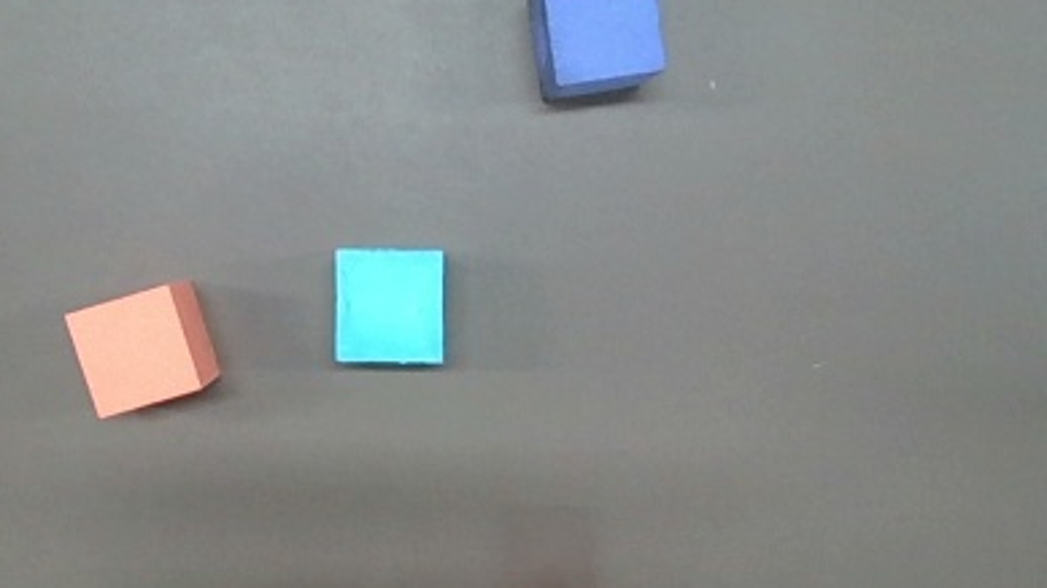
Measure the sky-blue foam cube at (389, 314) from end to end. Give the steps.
Real size ≈ 6.1 cm
Edges: (389, 249), (389, 362)
Size in the image = 362 - 249 = 113 px
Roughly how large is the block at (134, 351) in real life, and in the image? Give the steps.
Real size ≈ 7.1 cm
Edges: (82, 367), (206, 330)
Size in the image = √((206 - 82)² + (367 - 330)²) = 129 px
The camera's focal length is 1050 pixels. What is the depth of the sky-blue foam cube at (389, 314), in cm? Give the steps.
Distance from the camera = focal length × real size / size in the image = 1050 × 6.1 / 113 = 56.7 cm
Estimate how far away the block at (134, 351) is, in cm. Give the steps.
Distance from the camera = focal length × real size / size in the image = 1050 × 7.1 / 129 = 57.8 cm
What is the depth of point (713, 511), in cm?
64.3
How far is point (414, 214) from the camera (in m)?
0.617
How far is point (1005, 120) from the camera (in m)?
0.611
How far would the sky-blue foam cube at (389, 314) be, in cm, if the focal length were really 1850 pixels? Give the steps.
Distance from the camera = focal length × real size / size in the image = 1850 × 6.1 / 113 = 99.9 cm
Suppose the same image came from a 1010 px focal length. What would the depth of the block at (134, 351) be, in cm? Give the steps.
Distance from the camera = focal length × real size / size in the image = 1010 × 7.1 / 129 = 55.6 cm
